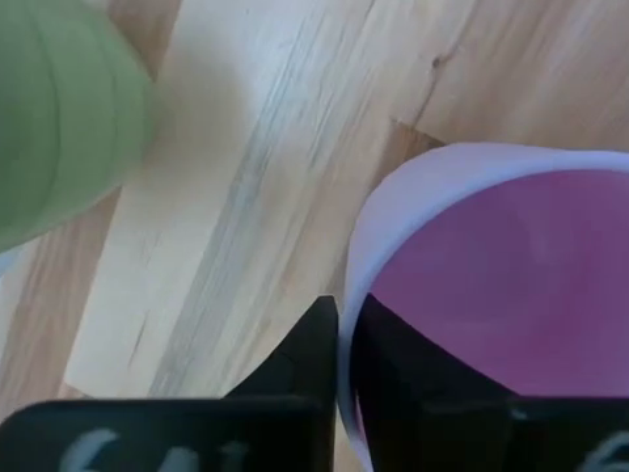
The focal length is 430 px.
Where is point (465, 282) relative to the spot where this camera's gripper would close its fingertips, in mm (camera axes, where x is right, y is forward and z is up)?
(50, 52, 3)

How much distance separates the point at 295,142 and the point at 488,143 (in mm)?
71

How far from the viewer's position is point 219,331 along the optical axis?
0.194m

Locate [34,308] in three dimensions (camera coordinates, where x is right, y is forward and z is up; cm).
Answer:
(-13.8, 20.3, -3.6)

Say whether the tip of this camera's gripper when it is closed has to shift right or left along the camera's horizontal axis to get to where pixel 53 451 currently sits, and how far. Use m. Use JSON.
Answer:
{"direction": "left", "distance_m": 0.030}

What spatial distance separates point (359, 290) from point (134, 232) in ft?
0.446

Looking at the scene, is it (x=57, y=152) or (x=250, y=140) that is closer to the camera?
(x=57, y=152)

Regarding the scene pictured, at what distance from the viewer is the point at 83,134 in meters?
0.107

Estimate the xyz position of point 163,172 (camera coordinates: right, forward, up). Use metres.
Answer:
(-0.064, 0.177, 0.027)

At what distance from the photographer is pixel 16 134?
85mm

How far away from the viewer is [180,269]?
18.8 cm

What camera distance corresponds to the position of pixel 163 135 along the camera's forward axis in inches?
6.81

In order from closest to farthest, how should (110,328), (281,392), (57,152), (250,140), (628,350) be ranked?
(281,392), (57,152), (628,350), (250,140), (110,328)

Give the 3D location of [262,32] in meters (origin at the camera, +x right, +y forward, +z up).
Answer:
(-0.019, 0.158, 0.076)

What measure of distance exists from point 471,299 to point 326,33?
0.113m

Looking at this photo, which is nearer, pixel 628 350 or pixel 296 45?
pixel 628 350

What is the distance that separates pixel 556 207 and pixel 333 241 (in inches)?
3.18

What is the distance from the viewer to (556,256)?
5.90 inches

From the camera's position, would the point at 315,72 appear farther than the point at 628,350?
Yes

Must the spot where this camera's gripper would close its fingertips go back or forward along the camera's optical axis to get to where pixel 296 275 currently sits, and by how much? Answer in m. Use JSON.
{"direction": "forward", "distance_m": 0.072}

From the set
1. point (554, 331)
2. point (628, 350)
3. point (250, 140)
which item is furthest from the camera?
point (250, 140)

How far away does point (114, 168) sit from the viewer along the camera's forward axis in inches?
5.19

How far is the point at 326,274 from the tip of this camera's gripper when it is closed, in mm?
71

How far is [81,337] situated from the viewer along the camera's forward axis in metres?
0.204

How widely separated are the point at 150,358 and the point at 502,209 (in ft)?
0.556

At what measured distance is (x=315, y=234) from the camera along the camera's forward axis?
176 millimetres

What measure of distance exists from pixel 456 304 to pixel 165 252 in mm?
124
